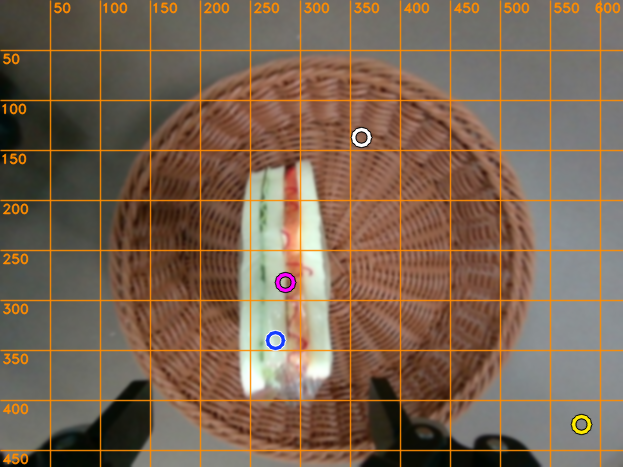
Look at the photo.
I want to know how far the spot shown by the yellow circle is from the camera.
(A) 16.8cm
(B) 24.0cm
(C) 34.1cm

(C) 34.1cm

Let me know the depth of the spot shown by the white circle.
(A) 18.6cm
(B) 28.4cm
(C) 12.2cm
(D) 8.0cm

(B) 28.4cm

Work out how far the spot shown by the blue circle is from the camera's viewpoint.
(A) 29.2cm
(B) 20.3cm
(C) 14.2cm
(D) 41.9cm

(B) 20.3cm

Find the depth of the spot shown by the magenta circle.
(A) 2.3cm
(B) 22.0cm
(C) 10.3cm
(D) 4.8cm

(B) 22.0cm

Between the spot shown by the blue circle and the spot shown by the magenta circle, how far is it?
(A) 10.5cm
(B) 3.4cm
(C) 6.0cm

(B) 3.4cm

